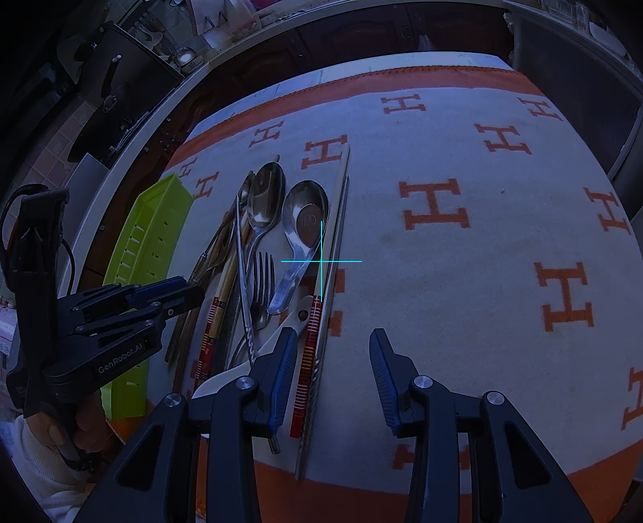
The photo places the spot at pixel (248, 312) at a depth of 17 cm.
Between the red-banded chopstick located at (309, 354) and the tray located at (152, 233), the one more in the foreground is the red-banded chopstick.
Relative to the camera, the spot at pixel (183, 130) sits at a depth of 56 cm.
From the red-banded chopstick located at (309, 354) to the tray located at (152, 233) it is 22 cm.
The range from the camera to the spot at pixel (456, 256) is 14 cm.
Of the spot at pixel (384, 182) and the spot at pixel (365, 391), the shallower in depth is the spot at pixel (365, 391).
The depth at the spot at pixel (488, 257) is 13 cm.
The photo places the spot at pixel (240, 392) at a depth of 7 cm.
